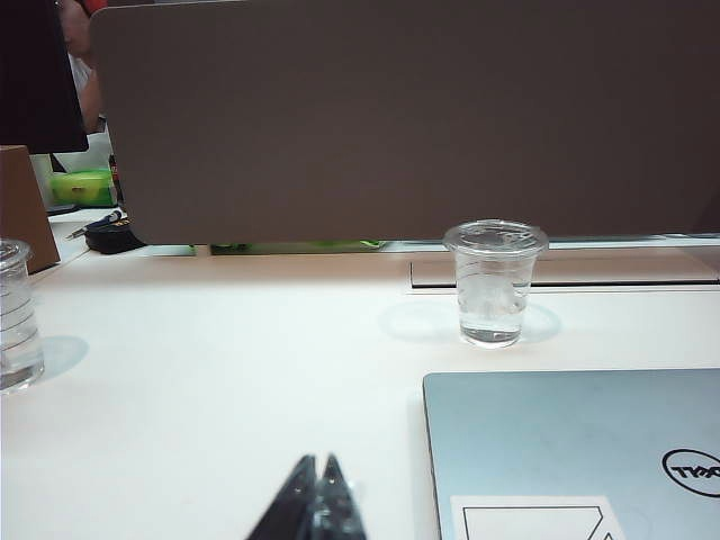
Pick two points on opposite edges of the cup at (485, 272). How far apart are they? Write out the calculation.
Physical size ≈ 12.2 cm
Edge pixels: (465, 339), (502, 221)
Size in the image = √((502 - 465)² + (339 - 221)²) = 124 px
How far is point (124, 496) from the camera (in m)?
0.335
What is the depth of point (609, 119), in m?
0.654
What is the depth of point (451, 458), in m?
0.327
